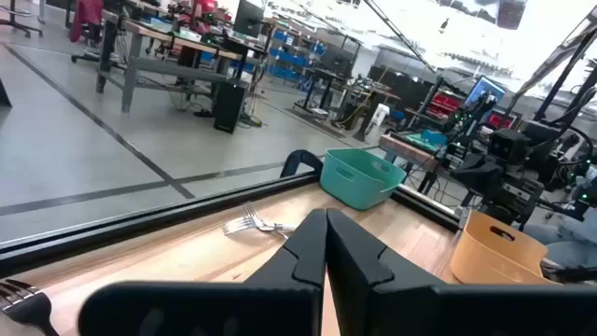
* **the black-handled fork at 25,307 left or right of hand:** left
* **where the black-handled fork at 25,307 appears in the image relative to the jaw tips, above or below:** below
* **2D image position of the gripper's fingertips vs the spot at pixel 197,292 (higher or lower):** higher
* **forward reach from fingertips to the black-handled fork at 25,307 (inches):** 3.0
